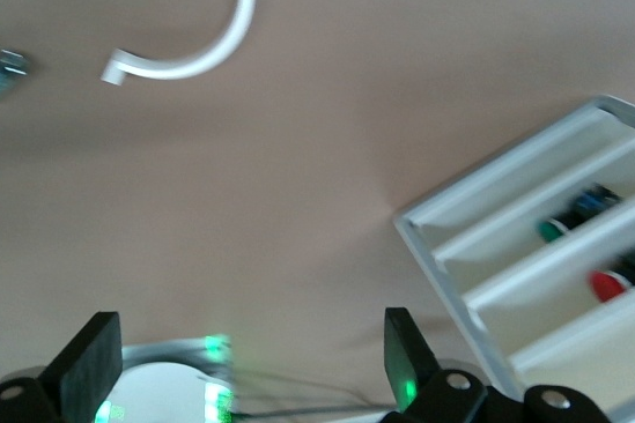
Is the width of the red-capped button above 50 mm? Write 1 for yes and 0 for no. Answer: 0
